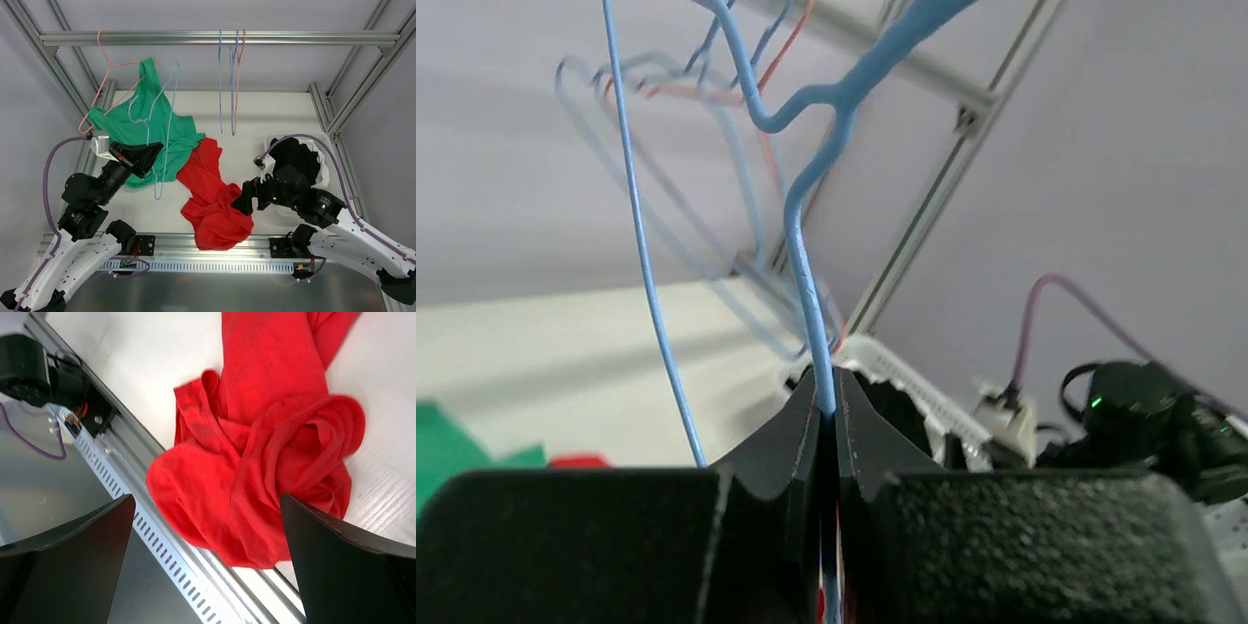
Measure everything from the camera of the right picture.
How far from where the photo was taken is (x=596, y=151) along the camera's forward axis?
707 mm

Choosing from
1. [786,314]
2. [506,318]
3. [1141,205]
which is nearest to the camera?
[506,318]

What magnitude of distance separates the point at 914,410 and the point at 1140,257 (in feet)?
1.304

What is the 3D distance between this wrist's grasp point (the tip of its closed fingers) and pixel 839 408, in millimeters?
40

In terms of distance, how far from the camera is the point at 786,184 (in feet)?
3.320

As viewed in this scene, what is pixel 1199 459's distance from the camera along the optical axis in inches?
15.26

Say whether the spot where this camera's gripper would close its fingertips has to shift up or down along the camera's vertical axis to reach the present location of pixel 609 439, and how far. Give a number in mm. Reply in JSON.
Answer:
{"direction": "down", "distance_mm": 123}

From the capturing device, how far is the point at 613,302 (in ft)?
2.621

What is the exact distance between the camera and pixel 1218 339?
69.4 cm

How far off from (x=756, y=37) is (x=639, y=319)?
1.516 feet

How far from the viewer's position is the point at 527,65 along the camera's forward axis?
1.917 feet

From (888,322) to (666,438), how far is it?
50.4 centimetres

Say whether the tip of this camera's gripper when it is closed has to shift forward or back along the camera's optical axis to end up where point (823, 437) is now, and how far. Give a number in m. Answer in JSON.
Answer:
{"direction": "back", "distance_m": 0.042}

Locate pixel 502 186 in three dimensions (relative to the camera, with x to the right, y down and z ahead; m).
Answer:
(-0.427, -0.171, 0.646)

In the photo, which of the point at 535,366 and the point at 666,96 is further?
the point at 666,96

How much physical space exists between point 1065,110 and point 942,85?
0.868ft

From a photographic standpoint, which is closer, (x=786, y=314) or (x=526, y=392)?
(x=526, y=392)

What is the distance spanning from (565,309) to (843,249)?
53.8cm

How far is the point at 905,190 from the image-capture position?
95.6 cm

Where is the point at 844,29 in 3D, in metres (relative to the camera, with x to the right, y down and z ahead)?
(0.008, -0.256, 0.446)

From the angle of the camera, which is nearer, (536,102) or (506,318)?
(536,102)

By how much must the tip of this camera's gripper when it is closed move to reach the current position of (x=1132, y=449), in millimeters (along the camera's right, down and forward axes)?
(220, 78, 222)

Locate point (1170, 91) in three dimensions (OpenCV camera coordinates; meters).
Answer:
(0.453, -0.308, 0.681)

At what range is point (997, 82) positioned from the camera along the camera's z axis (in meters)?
0.732

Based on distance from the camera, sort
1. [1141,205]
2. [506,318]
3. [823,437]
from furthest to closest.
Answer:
1. [1141,205]
2. [506,318]
3. [823,437]

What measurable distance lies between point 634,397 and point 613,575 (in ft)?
2.242

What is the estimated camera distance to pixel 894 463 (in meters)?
0.080
